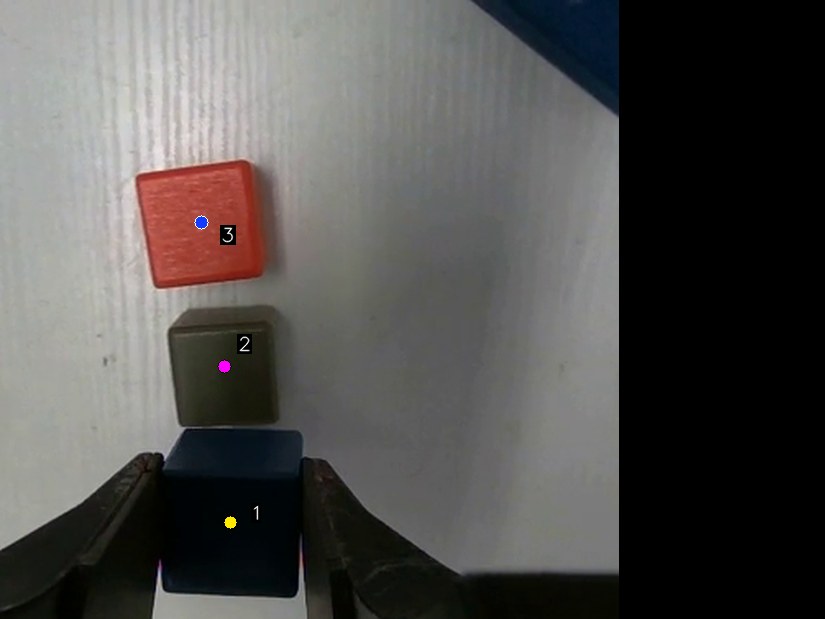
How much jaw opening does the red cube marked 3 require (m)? 0.031 m.
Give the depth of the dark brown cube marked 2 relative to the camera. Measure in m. 0.177 m.
